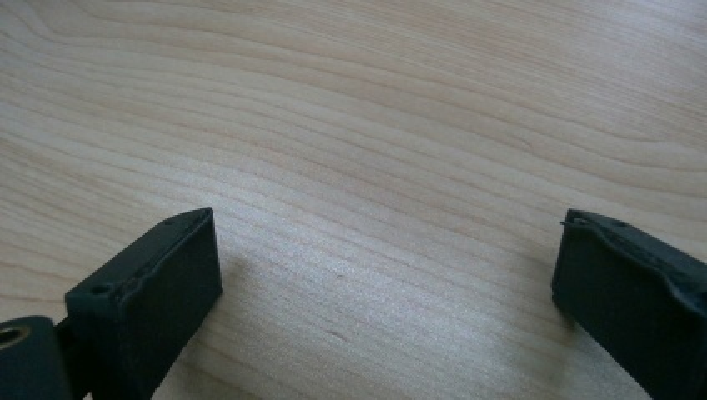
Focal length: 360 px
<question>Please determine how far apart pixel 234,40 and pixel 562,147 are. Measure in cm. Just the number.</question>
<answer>12.5</answer>
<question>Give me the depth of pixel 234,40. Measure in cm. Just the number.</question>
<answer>14.1</answer>
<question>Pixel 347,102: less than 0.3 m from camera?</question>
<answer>yes</answer>
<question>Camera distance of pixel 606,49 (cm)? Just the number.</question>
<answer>13.6</answer>
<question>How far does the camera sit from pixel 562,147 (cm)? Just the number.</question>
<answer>11.6</answer>
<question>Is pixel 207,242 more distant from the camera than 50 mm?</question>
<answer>yes</answer>
